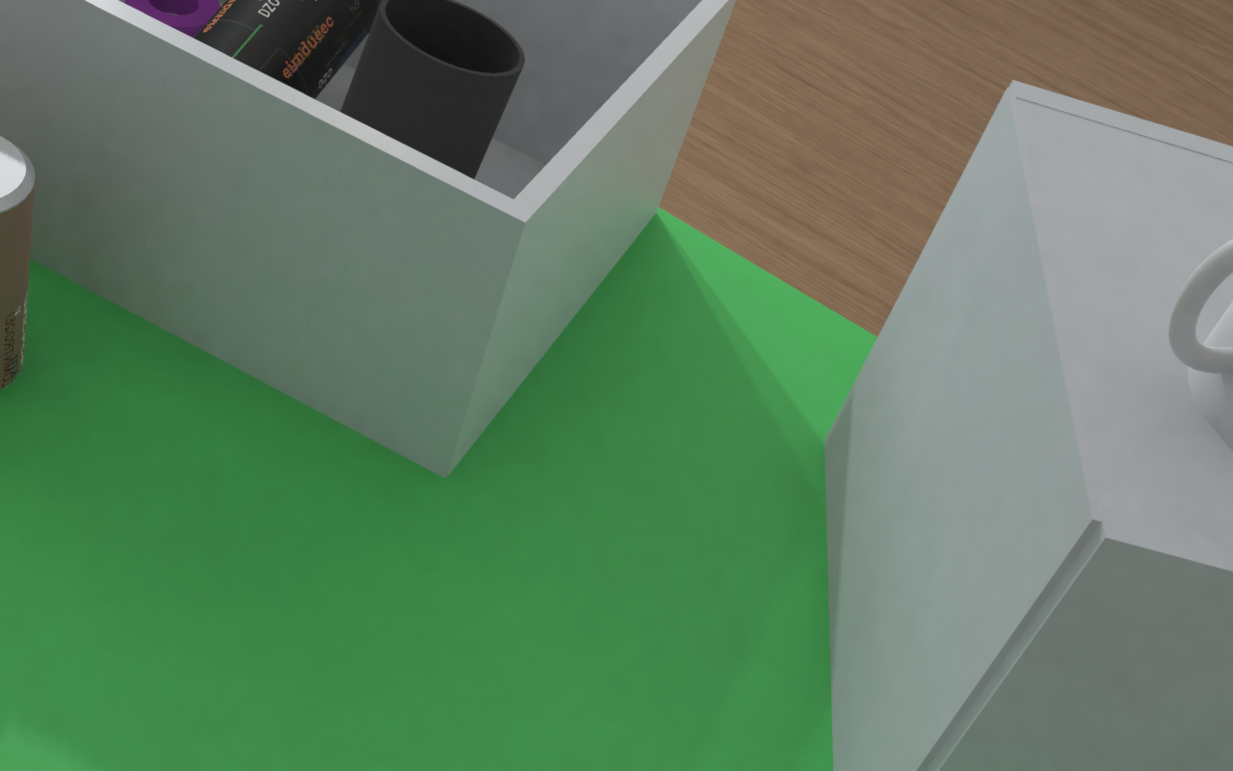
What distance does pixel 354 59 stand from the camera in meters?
1.090

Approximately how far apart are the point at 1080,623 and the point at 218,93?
17.76 inches

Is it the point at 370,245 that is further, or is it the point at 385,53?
the point at 385,53

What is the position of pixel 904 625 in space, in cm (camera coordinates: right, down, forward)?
(12.9, 10.8, 74.2)

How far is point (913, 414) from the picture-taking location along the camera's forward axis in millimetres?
808

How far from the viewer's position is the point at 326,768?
708 millimetres

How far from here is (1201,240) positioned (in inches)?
29.32

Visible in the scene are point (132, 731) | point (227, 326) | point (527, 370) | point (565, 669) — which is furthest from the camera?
point (527, 370)

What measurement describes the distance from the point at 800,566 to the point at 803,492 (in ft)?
0.185

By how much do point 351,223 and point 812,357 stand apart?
1.124 ft

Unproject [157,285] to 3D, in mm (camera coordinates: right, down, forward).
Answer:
(-238, -52, 857)

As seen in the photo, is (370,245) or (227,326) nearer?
(370,245)

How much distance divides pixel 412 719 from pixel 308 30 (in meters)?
0.413

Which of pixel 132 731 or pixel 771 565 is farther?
pixel 771 565

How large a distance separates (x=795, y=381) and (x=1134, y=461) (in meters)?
0.391

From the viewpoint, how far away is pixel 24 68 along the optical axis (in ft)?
2.656

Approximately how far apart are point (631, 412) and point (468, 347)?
0.159 metres

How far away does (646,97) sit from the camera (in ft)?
2.838

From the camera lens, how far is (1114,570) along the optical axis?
0.584 m

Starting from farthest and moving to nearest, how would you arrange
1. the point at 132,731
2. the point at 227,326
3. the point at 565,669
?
the point at 227,326
the point at 565,669
the point at 132,731

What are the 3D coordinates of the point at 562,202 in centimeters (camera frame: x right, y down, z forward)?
(-2.6, -8.8, 79.4)

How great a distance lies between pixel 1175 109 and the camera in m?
3.278

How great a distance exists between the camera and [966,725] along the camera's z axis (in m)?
0.651
